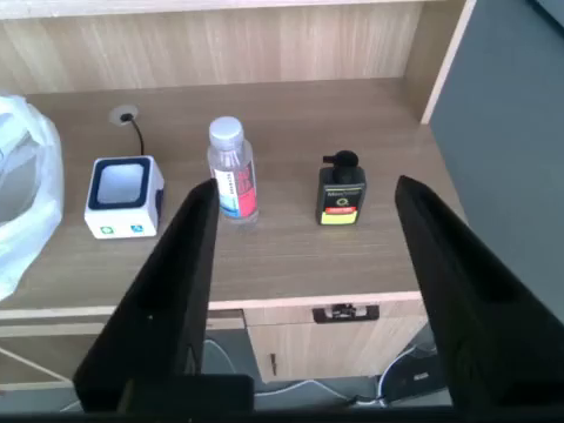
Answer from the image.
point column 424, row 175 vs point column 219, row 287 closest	Point column 219, row 287
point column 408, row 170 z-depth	0.628 m
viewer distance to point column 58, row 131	0.640 m
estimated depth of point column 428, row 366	1.080 m
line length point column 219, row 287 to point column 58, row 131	0.404 m
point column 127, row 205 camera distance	0.505 m
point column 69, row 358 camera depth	0.998 m
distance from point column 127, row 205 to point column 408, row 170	0.434 m
